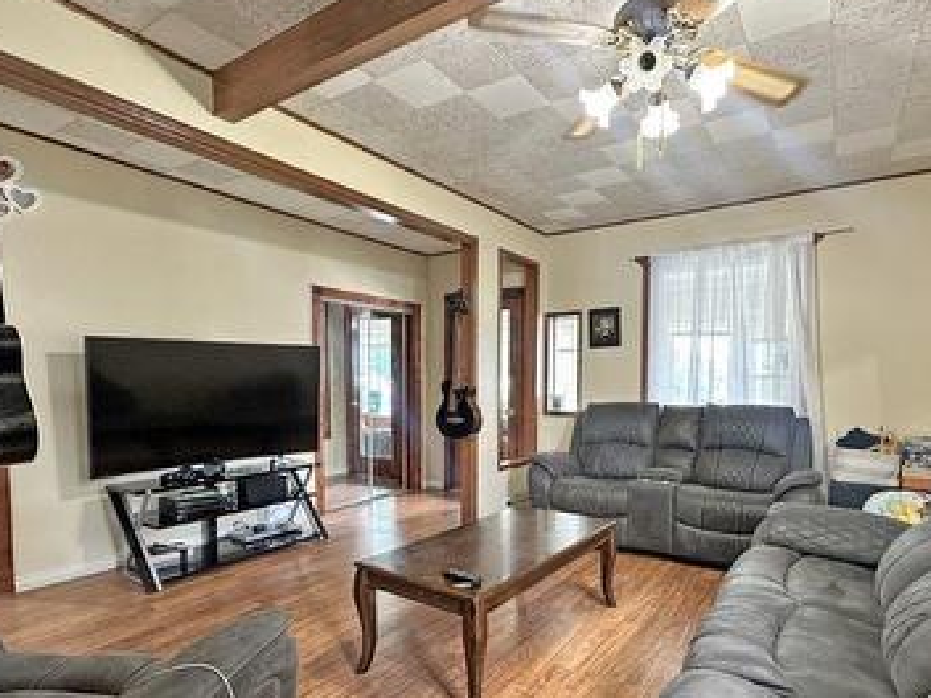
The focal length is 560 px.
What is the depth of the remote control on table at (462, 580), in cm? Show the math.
Edges: (441, 574), (483, 582)
True size: about 15.3 cm
Size in pixels = sqrt((483 - 441)^2 + (582 - 574)^2) = 43 px
Depth = focal length * true size / size in pixels = 560 * 15.3 / 43 = 199.3 cm
